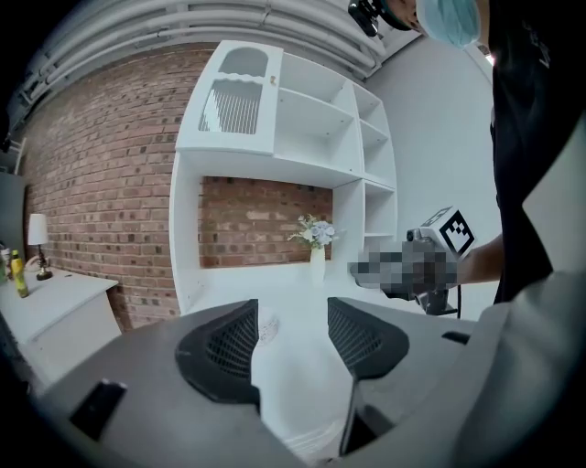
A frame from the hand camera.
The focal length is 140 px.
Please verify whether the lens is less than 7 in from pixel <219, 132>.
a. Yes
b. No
b. No
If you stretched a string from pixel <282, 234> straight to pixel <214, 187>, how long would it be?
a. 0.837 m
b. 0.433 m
b. 0.433 m
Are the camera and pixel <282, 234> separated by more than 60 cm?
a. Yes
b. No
a. Yes
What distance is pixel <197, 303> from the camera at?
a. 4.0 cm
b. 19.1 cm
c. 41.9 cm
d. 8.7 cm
c. 41.9 cm
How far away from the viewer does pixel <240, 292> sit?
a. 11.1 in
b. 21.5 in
b. 21.5 in
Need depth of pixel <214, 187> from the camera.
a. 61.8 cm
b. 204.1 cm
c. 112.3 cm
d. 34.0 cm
a. 61.8 cm
